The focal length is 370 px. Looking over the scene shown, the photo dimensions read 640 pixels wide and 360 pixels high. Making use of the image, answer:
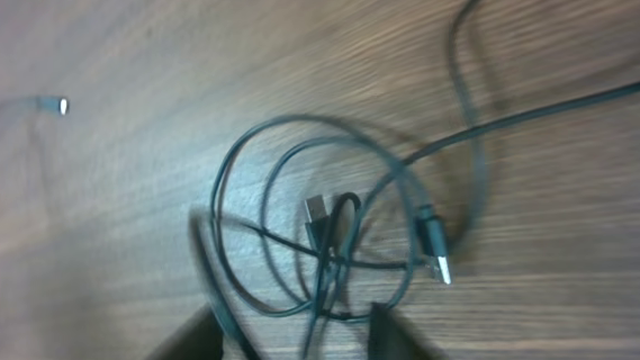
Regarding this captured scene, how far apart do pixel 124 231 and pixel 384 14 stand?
0.825ft

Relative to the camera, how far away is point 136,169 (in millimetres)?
285

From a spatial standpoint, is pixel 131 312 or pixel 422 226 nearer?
pixel 422 226

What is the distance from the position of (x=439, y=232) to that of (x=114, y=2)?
0.33 metres

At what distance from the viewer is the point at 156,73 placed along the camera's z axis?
0.917 feet

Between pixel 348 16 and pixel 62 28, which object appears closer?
pixel 348 16

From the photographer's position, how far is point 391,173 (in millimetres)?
184

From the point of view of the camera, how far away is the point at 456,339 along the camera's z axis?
0.17m

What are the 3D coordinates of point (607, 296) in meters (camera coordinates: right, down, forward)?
(0.108, 0.044, 0.141)

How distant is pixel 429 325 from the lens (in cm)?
17.1

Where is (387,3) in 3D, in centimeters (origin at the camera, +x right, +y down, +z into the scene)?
(3.4, -9.0, 19.0)

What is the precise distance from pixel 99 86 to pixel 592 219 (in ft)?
1.19

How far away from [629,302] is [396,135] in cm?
11.1

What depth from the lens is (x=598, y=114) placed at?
145 mm

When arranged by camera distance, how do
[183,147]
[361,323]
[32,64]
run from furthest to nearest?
1. [32,64]
2. [183,147]
3. [361,323]

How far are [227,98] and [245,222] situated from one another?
0.273ft

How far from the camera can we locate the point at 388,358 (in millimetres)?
69

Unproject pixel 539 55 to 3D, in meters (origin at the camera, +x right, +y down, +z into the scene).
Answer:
(0.091, -0.052, 0.156)

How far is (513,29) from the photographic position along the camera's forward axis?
0.16 m

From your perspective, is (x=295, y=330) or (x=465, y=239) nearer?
(x=465, y=239)

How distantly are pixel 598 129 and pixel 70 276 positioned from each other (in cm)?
40.2

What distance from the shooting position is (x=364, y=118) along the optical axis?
19.3 cm

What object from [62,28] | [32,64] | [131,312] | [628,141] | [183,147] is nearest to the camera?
[628,141]
